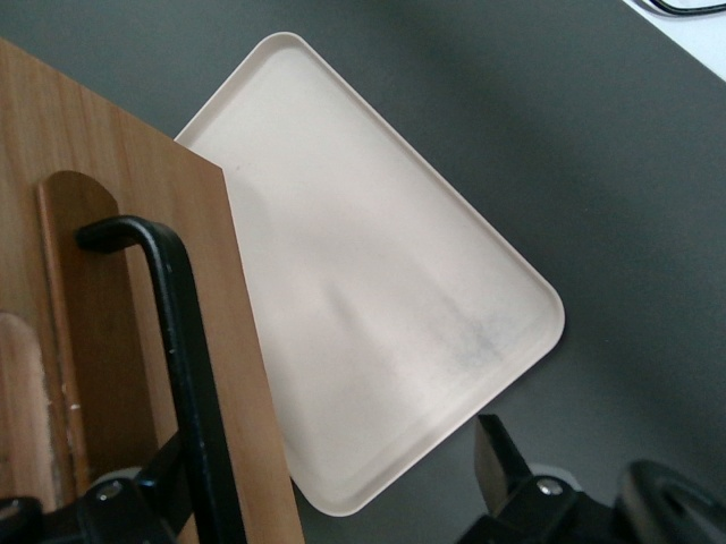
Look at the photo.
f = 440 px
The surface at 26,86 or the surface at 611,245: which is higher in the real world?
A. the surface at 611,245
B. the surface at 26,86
B
